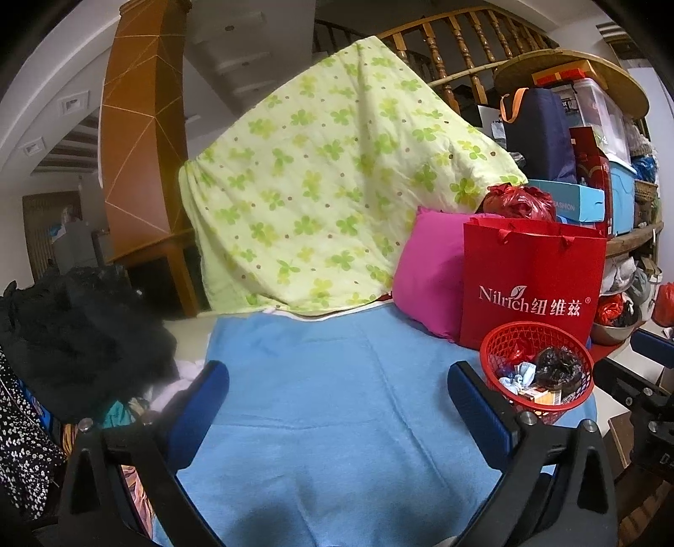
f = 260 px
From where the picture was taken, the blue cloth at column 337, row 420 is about 48 centimeters away.
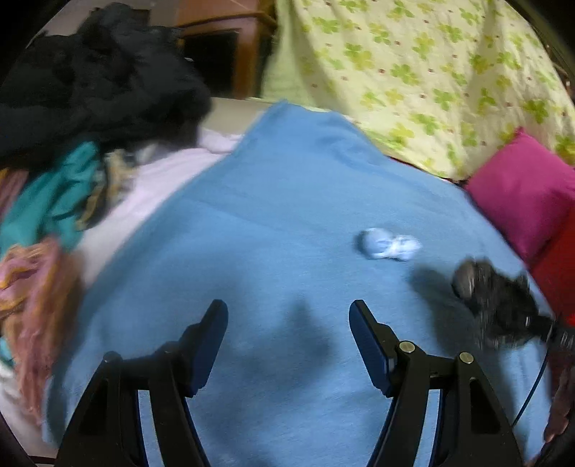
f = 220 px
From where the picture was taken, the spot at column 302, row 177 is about 36 centimeters away.
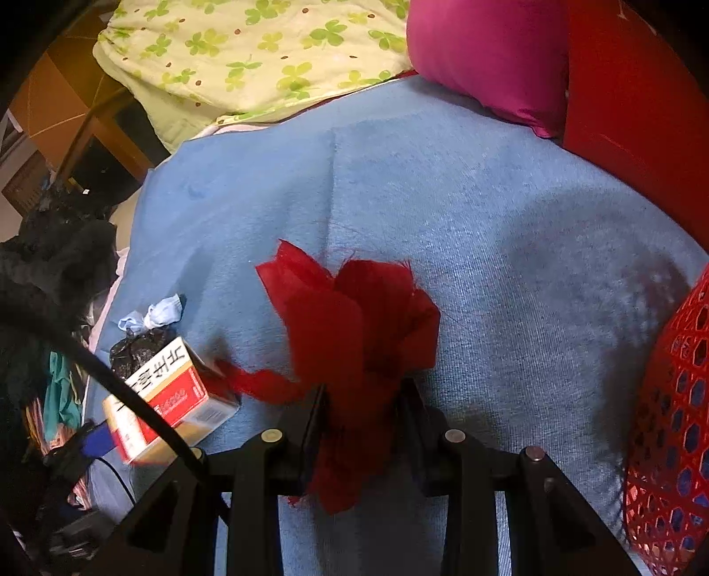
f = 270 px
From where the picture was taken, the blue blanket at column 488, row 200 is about 16 centimeters away.
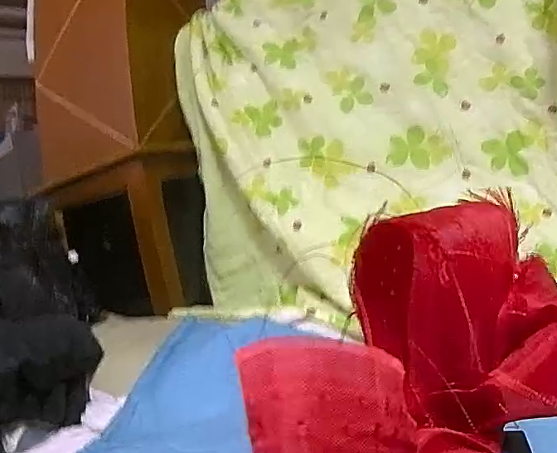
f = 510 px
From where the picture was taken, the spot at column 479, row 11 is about 94 centimeters away.
